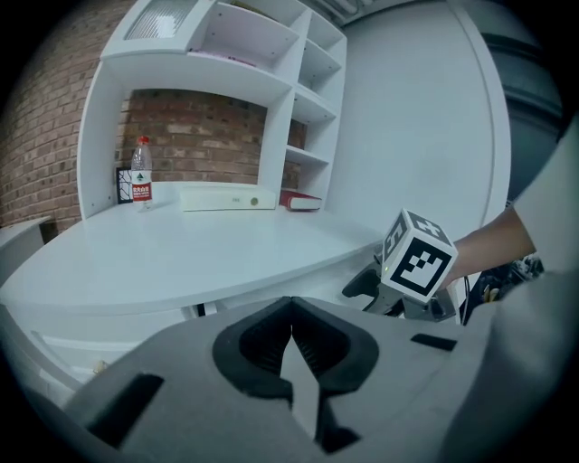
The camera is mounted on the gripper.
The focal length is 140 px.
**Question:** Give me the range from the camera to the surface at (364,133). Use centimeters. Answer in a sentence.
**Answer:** It's about 76.2 cm away.

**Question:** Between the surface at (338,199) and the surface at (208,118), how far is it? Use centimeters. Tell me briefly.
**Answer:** Around 97.5 cm, point to point.

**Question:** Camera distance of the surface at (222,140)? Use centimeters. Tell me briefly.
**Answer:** 58.1 cm.

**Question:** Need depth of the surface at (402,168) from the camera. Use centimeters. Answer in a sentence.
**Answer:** It's roughly 63.0 cm from the lens.

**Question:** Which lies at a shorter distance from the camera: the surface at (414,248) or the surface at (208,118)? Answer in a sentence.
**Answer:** The surface at (414,248) is closer to the camera.

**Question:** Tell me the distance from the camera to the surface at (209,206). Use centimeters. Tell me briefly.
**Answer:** Close to 39.1 cm.

